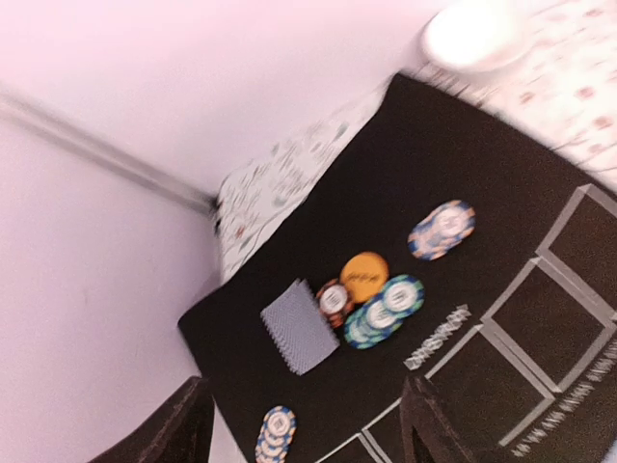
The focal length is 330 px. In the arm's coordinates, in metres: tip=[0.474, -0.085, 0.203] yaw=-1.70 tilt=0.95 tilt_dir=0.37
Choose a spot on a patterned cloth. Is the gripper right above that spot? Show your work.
Patterned cloth: pixel (560, 98)
Spot straight below the gripper: (439, 354)
Error right in the image ≈ 0.165 m
Error up in the image ≈ 0.219 m
Image right, in the arm's axes = (cos(yaw), sin(yaw)) = (cos(-1.70), sin(-1.70)) = (-0.129, -0.992)
Image up, in the arm's axes = (-sin(yaw), cos(yaw)) = (0.992, -0.129)
Move = error right · image right + error up · image up = 0.165 · (-0.129, -0.992) + 0.219 · (0.992, -0.129) = (0.196, -0.192) m
Goal = tip + move = (0.474, -0.085) + (0.196, -0.192) = (0.670, -0.277) m
Length of the move = √(0.196² + (-0.192)²) = 0.274 m
Lined up (within 0.02 m)? 0.274 ≥ 0.02, so no
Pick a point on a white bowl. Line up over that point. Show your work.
White bowl: pixel (478, 39)
Spot straight below the gripper: (439, 354)
Error right in the image ≈ 0.102 m
Error up in the image ≈ 0.288 m
Image right, in the arm's axes = (cos(yaw), sin(yaw)) = (cos(-1.70), sin(-1.70)) = (-0.129, -0.992)
Image up, in the arm's axes = (-sin(yaw), cos(yaw)) = (0.992, -0.129)
Move = error right · image right + error up · image up = 0.102 · (-0.129, -0.992) + 0.288 · (0.992, -0.129) = (0.273, -0.138) m
Goal = tip + move = (0.474, -0.085) + (0.273, -0.138) = (0.747, -0.223) m
Length of the move = √(0.273² + (-0.138)²) = 0.306 m
Lined up before the move (within 0.02 m)? 0.306 ≥ 0.02, so no
